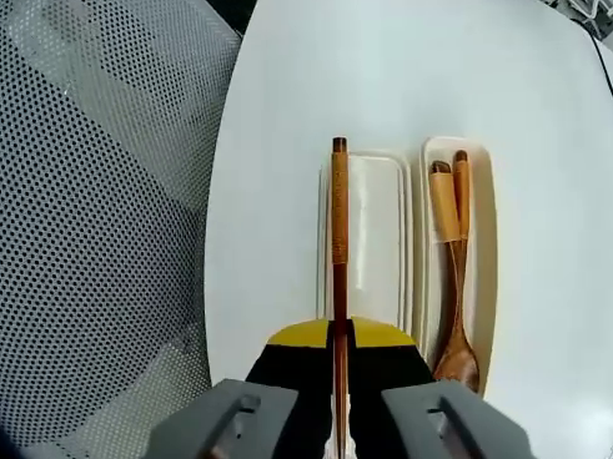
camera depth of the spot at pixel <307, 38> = 18.5 centimeters.
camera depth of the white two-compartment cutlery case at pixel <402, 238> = 16.1 centimeters.
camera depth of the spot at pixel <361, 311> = 15.8 centimeters.
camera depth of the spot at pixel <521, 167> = 16.0 centimeters.
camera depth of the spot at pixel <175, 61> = 14.3 centimeters.
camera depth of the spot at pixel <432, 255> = 15.6 centimeters.
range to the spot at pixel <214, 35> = 16.7 centimeters.
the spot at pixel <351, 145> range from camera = 17.1 centimeters.
